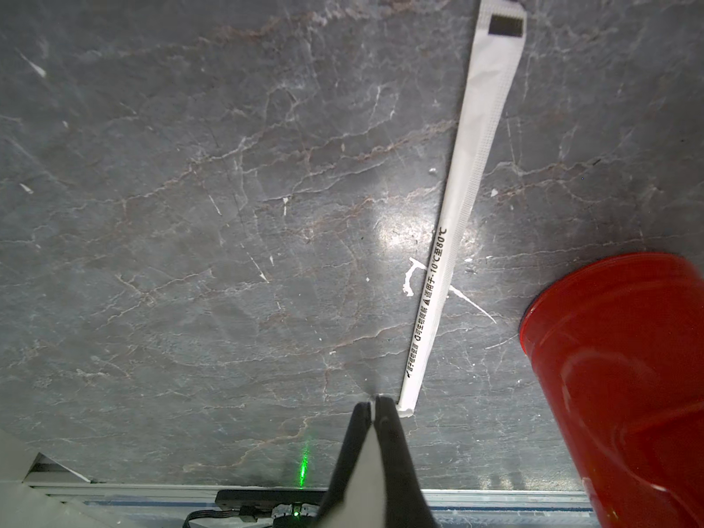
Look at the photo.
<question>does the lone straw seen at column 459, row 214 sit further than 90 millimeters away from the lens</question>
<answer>Yes</answer>
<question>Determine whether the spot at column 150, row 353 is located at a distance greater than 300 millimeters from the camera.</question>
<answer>No</answer>
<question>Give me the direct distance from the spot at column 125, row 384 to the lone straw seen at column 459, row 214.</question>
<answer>Around 258 millimeters.</answer>
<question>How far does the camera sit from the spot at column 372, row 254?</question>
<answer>Roughly 142 millimeters from the viewpoint.</answer>
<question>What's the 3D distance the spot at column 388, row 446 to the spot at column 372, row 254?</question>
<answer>Best guess: 81 millimeters.</answer>
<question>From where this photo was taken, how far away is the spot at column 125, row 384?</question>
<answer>Somewhere near 232 millimeters.</answer>
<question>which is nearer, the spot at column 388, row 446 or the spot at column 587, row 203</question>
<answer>It looks like the spot at column 388, row 446 is nearer.</answer>
